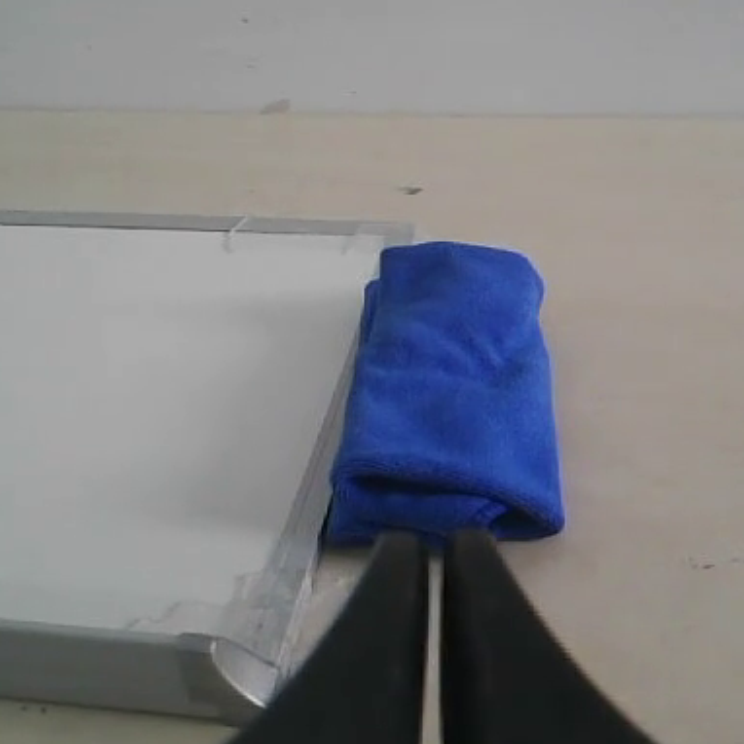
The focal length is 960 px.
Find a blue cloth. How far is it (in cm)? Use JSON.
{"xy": [446, 450], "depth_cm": 34.1}
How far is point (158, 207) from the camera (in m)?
0.581
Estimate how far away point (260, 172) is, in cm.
61.5
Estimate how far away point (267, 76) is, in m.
0.678
